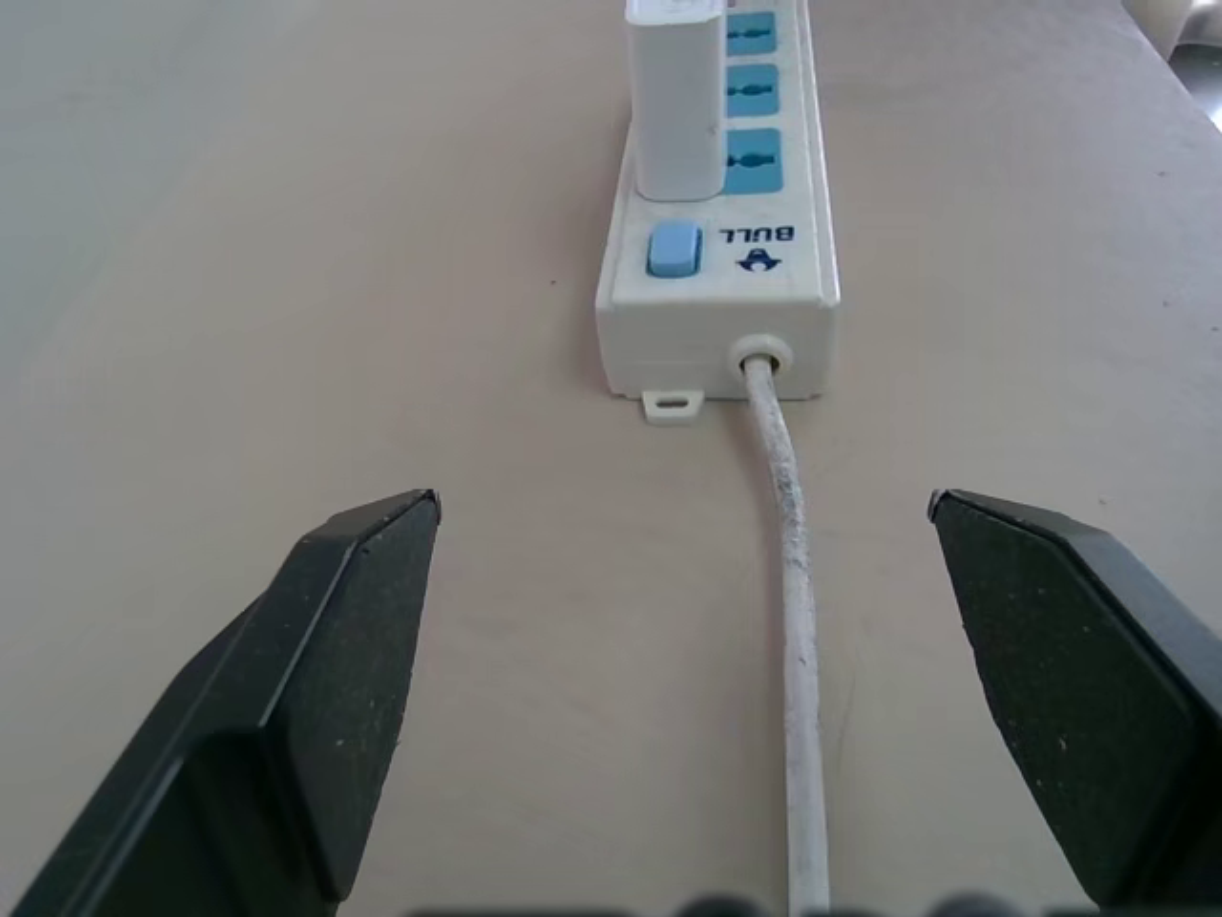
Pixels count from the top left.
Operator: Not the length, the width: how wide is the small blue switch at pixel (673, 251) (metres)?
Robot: Around 0.013 m
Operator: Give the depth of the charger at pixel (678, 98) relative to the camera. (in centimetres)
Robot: Around 18.1 cm
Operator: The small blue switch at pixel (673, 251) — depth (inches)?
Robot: Around 7.3 in
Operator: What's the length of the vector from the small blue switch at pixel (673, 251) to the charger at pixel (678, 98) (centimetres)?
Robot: Around 3.7 cm
